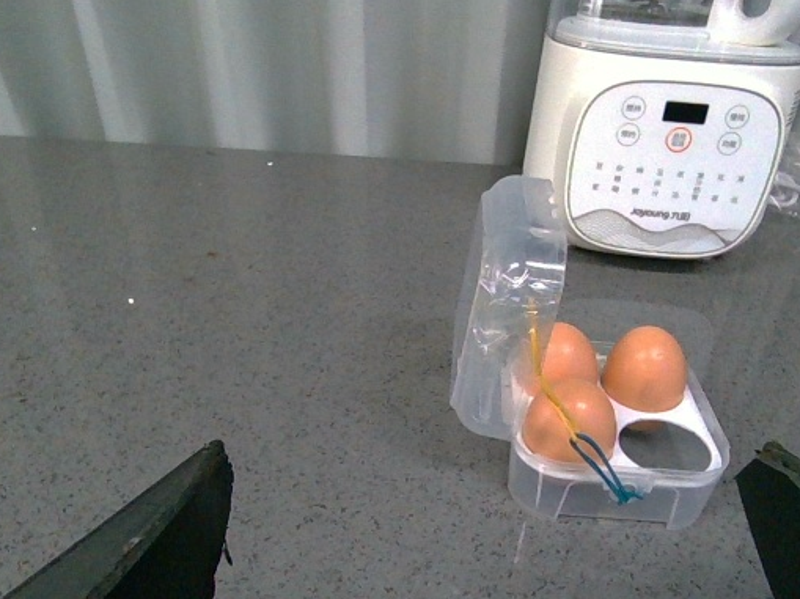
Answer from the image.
| the egg at pixel (645, 370)_width | 40 mm. |
